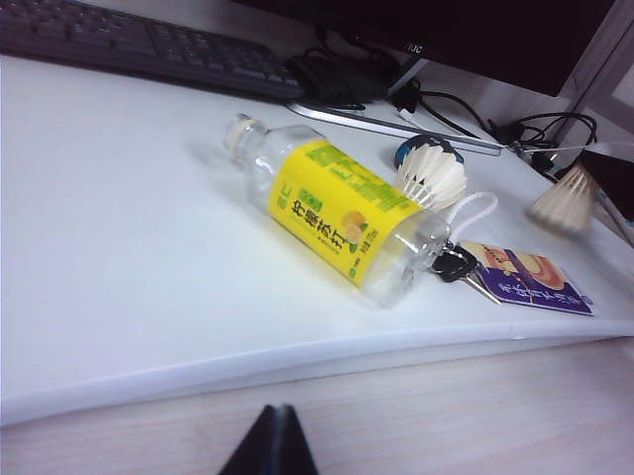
How far does the point at (297, 43) lie from the point of view of this shot in cm? Answer in JSON. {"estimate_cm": 57.6}
What's the straight distance from the keyboard at pixel (139, 41) over to the point at (303, 402) in cm? Answer in JSON. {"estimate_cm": 35.3}
The keyboard at pixel (139, 41) is how far from the camera in cm? Answer in JSON. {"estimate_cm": 41.5}
distance camera the point at (303, 402)
Use cm. Answer in JSON. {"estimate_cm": 27.2}
Say how far the point at (239, 436) is from the point at (516, 224). Use cm. Answer in JSON. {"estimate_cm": 35.0}
